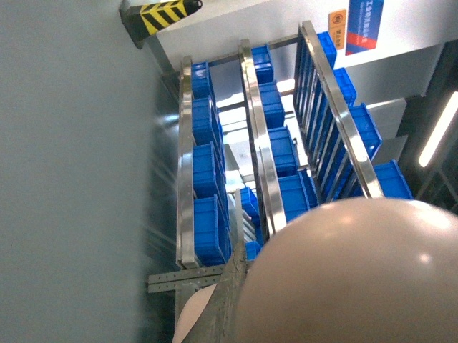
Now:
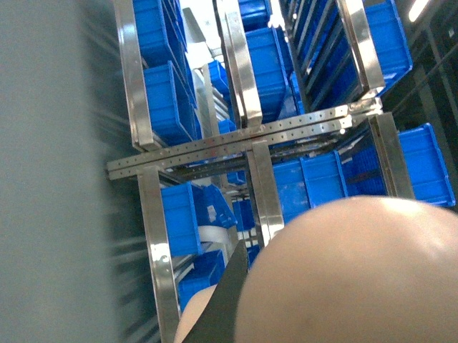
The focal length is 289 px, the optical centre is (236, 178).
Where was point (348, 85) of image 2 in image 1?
hidden
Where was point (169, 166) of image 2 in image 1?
[204, 284]
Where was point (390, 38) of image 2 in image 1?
[396, 187]
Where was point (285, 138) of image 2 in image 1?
hidden
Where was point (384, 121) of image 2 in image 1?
hidden
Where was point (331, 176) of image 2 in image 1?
hidden
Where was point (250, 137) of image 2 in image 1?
hidden
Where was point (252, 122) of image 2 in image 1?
hidden
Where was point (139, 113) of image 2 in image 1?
[188, 236]
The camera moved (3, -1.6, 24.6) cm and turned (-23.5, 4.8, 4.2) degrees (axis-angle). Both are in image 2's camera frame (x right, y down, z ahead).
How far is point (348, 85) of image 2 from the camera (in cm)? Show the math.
Same point in image 1: hidden, so can't triangulate
Estimated depth: about 154.1 cm
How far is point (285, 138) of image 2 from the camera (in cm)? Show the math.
Same point in image 1: hidden, so can't triangulate
Estimated depth: about 141.6 cm
